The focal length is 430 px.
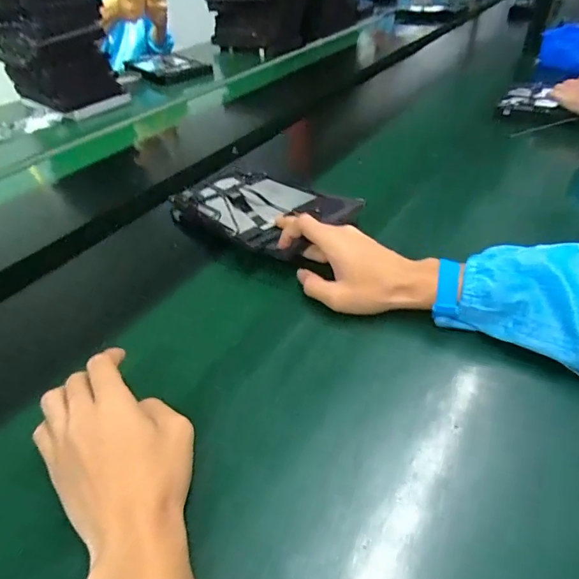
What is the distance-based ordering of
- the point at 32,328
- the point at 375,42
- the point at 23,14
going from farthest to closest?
1. the point at 375,42
2. the point at 23,14
3. the point at 32,328

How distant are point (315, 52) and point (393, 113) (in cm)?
34.1

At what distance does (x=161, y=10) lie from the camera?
1290mm

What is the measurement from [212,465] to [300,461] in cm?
7.1

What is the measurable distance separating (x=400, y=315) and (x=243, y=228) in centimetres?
23.1

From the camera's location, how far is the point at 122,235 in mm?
617

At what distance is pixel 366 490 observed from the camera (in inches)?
12.69

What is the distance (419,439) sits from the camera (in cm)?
35.3

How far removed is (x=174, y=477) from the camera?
29.3 cm

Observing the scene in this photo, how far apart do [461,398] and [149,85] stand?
46.40 inches

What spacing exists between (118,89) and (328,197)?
0.75 meters

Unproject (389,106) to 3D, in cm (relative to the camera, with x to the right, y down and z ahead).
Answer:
(34.3, -62.8, 146.6)

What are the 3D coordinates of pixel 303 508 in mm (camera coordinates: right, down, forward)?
(11, 162, 313)

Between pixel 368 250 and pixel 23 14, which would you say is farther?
pixel 23 14

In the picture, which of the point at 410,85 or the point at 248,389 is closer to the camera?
the point at 248,389

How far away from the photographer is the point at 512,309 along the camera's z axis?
1.294 ft

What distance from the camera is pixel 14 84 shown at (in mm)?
1040

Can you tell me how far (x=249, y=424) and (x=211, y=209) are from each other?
1.107 feet

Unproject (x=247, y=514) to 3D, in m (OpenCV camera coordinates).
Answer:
(-0.030, 0.164, 0.308)

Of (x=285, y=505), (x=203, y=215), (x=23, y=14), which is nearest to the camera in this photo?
(x=285, y=505)

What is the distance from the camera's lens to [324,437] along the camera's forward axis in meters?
0.36

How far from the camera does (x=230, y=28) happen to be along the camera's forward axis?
54.72 inches

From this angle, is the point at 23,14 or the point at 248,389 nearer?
the point at 248,389
